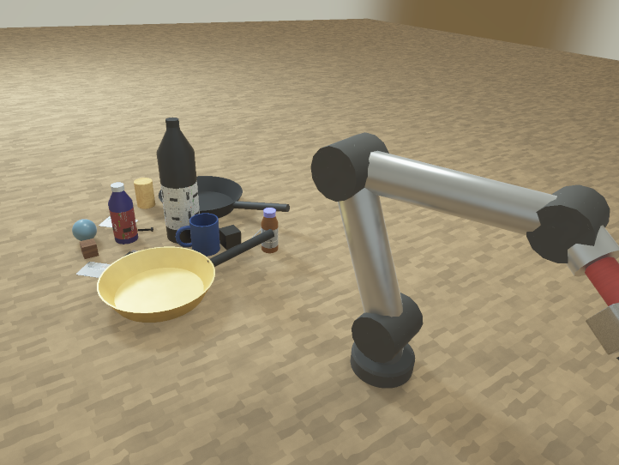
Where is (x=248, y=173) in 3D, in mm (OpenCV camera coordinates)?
(-212, -203, 1603)

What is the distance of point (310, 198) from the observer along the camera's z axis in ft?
4.77

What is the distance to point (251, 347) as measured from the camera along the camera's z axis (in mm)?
884

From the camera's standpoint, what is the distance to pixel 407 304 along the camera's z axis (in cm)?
80.0

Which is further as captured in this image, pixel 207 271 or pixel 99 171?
pixel 99 171

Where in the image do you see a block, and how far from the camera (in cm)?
(230, 237), 116.3 cm

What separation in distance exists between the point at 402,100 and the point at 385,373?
2068 mm

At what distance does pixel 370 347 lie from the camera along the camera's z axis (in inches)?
30.97

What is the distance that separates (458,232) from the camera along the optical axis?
4.267ft

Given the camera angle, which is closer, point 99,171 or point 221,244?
point 221,244

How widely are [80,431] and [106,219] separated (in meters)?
0.70

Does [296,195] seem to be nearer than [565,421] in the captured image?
No

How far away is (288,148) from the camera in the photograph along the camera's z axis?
6.018 ft

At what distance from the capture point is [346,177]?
0.69m

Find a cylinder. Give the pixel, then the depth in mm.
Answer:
(144,193), 1325 mm

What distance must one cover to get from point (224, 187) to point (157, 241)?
1.064 feet

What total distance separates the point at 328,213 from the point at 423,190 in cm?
70.0

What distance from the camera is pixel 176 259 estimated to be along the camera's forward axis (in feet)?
3.58

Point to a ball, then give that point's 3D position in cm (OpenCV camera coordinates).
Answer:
(84, 230), at (-55.6, -0.5, 115.1)

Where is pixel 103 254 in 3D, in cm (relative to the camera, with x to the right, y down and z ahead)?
(-50.3, 5.3, 113.6)
